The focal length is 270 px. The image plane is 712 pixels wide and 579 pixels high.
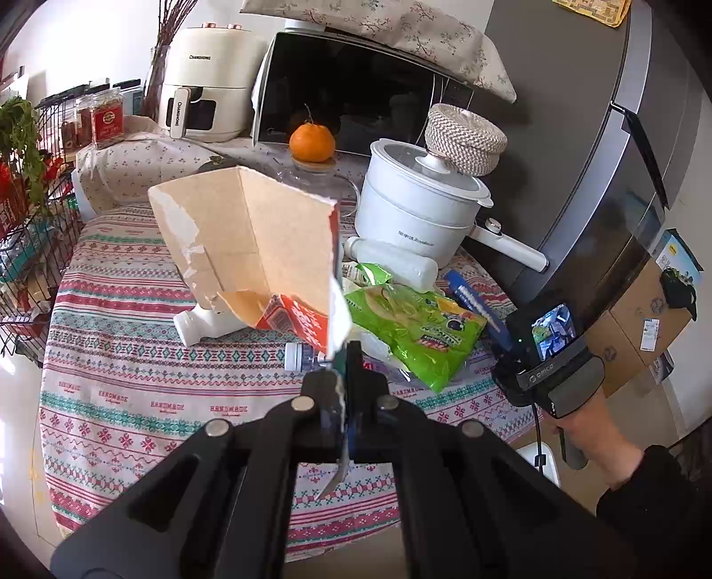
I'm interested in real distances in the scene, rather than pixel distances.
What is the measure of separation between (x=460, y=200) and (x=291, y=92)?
368 millimetres

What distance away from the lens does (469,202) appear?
0.386 m

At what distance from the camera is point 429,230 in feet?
1.382

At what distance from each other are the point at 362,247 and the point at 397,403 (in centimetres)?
37.1

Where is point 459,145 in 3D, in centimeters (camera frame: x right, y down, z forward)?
(20.2, -23.7, 40.8)

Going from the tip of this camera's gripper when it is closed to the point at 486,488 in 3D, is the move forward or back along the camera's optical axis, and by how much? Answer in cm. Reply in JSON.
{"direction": "back", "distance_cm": 8.8}

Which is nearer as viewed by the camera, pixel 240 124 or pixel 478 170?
pixel 478 170

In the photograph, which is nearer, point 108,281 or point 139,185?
point 108,281

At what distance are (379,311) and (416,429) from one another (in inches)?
7.84

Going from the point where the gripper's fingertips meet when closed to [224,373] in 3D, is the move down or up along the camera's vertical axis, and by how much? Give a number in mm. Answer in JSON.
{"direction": "down", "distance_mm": 70}

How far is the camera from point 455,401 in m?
0.319

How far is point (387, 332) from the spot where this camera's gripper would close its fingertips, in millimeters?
125

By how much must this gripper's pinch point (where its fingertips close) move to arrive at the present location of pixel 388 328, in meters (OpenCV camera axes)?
(0.041, 0.010, 0.122)

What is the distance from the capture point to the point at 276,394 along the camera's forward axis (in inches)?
10.92

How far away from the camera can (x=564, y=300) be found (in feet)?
0.740

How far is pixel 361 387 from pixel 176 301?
0.330m

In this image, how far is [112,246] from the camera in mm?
347

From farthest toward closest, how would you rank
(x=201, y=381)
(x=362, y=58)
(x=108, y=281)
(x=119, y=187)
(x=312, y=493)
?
(x=119, y=187), (x=362, y=58), (x=108, y=281), (x=201, y=381), (x=312, y=493)

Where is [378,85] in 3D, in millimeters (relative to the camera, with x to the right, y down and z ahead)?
(68, -390, 443)

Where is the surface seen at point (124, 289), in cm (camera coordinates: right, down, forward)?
(-31.9, 1.2, 30.3)

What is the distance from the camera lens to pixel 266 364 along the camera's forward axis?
30.0 cm

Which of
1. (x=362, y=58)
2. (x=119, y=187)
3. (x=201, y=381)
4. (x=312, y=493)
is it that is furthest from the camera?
(x=119, y=187)

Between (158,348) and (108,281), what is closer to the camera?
(158,348)

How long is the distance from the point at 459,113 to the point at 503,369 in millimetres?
458

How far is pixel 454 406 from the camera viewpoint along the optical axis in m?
0.313

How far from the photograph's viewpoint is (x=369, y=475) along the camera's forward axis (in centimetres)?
23.1

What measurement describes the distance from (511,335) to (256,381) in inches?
10.94
